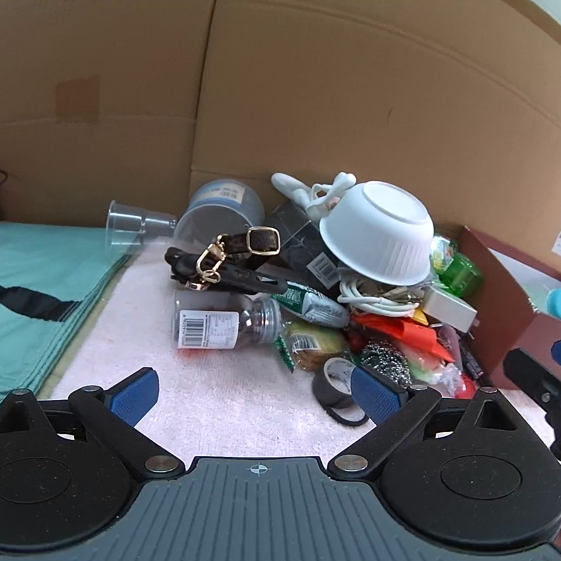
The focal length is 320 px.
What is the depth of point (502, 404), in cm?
7.4
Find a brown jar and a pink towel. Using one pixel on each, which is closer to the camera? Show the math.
Brown jar: at (222, 324), depth ~ 24.9 cm
Pink towel: at (200, 401), depth ~ 22.6 cm
Depths: 22.6 < 24.9
Closer to the camera: pink towel
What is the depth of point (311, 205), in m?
0.31
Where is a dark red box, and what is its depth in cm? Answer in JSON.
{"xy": [520, 340], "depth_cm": 23.3}
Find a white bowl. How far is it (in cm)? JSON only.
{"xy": [379, 233], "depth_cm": 24.4}
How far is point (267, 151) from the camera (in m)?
0.34
